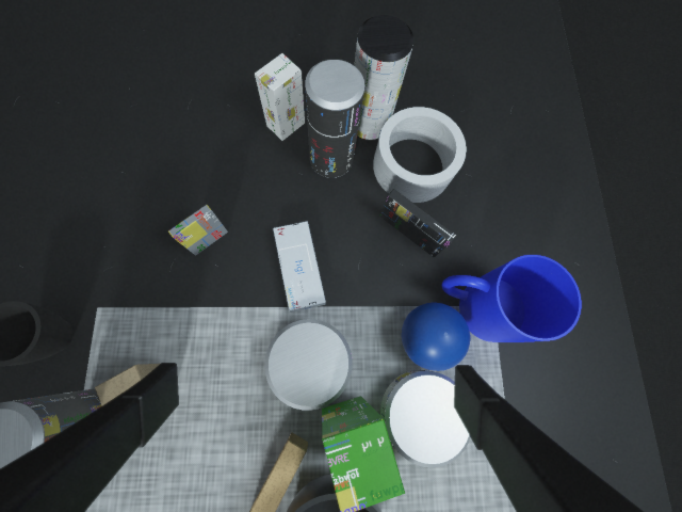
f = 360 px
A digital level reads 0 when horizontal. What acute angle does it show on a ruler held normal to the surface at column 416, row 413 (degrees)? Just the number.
90
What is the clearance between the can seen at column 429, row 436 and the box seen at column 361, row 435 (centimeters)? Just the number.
1.2
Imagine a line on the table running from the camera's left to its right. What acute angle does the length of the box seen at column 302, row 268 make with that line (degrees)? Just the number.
77
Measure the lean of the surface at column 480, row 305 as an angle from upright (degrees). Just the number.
1
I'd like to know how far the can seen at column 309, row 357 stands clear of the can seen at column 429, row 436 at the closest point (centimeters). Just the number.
4.0
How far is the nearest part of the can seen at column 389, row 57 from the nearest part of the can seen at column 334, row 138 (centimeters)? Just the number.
1.8
